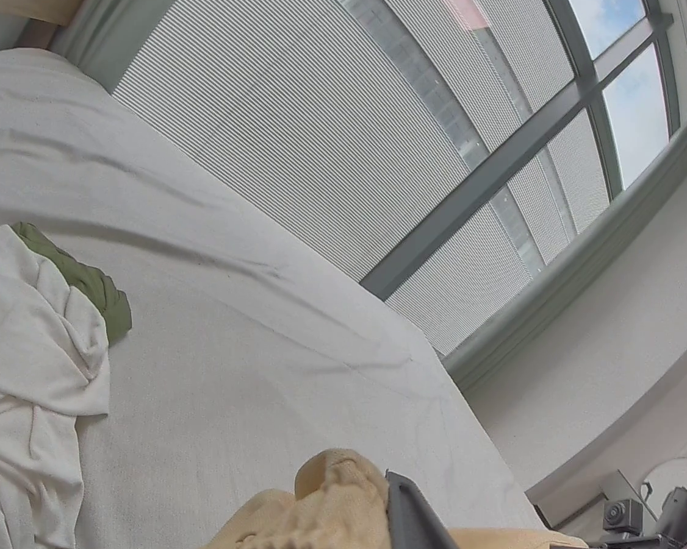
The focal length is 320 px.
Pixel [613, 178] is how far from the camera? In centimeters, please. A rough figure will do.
Approx. 160 centimeters
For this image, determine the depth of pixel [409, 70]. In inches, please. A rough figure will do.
Approx. 44 inches
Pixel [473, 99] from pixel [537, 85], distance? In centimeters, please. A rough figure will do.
Approx. 40 centimeters
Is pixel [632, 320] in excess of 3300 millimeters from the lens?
No
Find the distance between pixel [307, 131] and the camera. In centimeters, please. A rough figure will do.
Approx. 115 centimeters
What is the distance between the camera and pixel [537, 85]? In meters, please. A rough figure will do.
Approx. 1.27 meters
